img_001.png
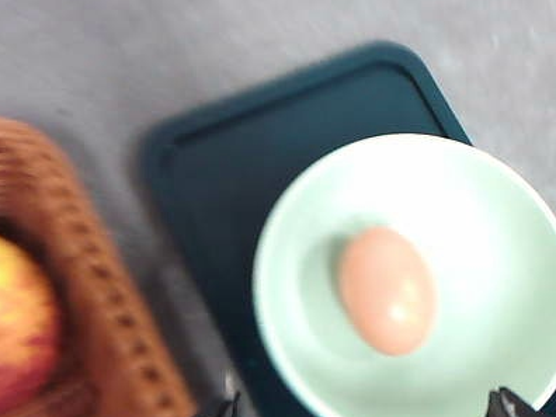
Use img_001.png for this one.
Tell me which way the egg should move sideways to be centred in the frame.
Left
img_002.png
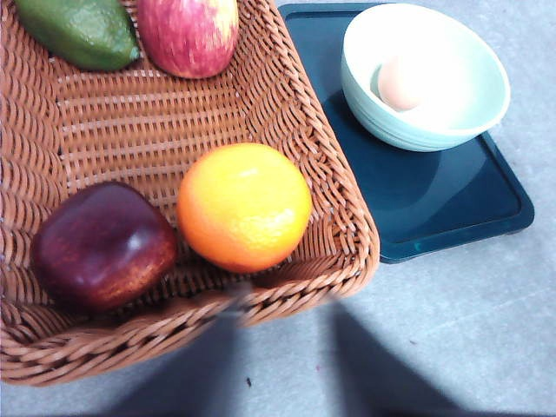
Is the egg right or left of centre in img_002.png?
Right
